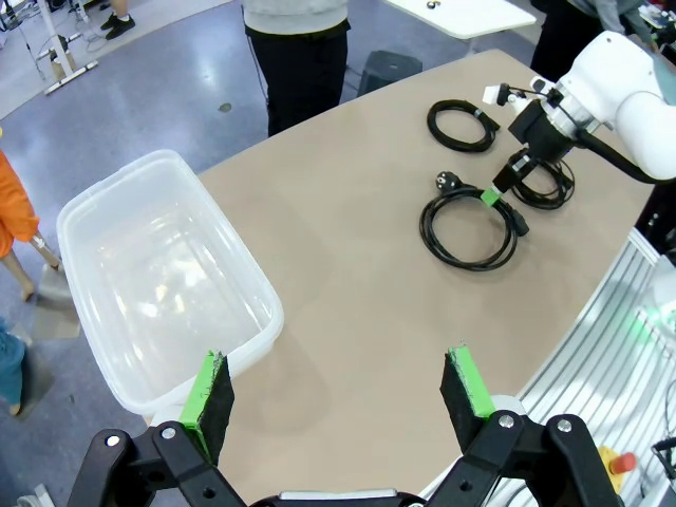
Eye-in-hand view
### Is it the case that the surface at column 270, row 450 is closer to the camera than the surface at column 207, row 267? Yes or no?
Yes.

### How far away does the surface at column 578, row 332 sit from the point where this was shot?
About 67.8 centimeters.

### How far is it from the surface at column 248, row 136 over to the surface at column 207, row 267?
About 159.4 centimeters.

### closer one? the surface at column 248, row 136 / the surface at column 252, row 160
The surface at column 252, row 160.

### Which is closer to where the photo was taken from, the surface at column 194, row 142 or the surface at column 385, row 414?
The surface at column 385, row 414.

### Give an estimate of the distance between the surface at column 270, row 450 and the surface at column 194, row 142.
About 185.9 centimeters.

